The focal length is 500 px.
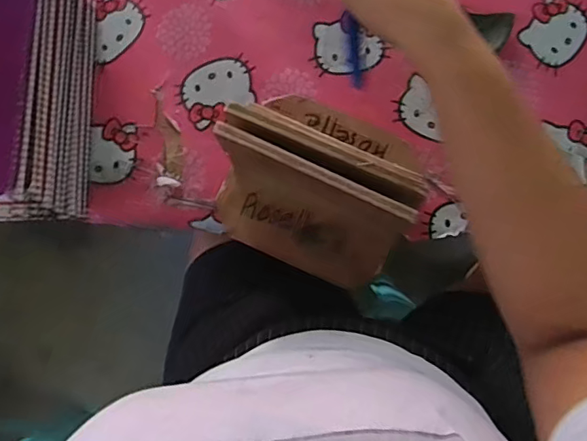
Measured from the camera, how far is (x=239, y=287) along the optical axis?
57.4 centimetres

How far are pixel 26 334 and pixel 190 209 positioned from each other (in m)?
0.972

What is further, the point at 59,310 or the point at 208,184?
the point at 59,310

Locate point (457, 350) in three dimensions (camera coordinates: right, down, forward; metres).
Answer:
(0.175, 0.137, 0.538)

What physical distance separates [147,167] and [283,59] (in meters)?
0.194

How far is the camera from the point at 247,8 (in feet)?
1.877

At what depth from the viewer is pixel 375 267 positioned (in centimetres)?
52.2

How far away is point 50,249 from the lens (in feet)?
4.276

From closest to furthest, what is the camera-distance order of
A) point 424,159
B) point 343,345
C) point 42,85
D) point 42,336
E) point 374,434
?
point 374,434 < point 343,345 < point 42,85 < point 424,159 < point 42,336

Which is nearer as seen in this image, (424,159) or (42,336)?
(424,159)

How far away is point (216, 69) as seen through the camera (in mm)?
564

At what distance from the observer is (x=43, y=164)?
0.468 metres

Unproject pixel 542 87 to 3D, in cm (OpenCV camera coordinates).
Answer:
(28.3, -15.2, 55.1)

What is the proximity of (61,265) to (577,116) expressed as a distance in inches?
47.62

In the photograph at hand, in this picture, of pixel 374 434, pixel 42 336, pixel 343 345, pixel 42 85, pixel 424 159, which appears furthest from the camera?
pixel 42 336

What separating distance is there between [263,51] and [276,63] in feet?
0.067

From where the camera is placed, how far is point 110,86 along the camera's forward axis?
0.567m

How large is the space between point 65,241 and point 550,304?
123.3 centimetres

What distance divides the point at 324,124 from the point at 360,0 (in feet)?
0.749

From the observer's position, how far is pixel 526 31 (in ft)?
1.825

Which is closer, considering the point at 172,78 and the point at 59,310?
the point at 172,78

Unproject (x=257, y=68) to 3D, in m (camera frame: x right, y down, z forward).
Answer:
(-0.041, -0.173, 0.562)

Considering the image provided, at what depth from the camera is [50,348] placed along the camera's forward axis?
1.304 meters
